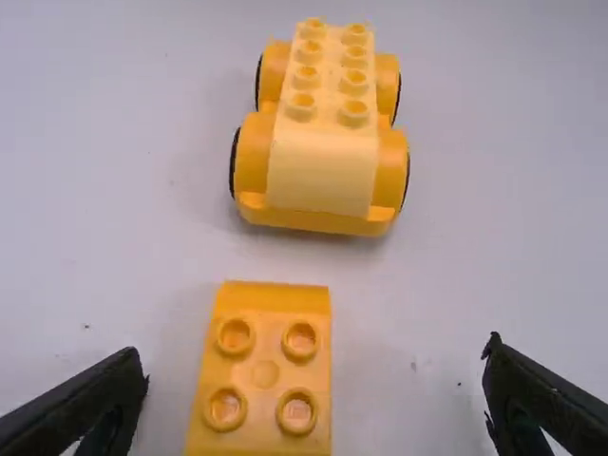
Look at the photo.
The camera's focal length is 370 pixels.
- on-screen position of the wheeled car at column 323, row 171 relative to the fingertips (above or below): above
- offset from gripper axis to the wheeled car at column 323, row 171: right by 0.00 meters, up by 0.04 meters
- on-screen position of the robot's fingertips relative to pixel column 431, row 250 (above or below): below
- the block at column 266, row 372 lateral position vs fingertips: left by 0.01 meters
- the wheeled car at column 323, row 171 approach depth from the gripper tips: 0.04 meters
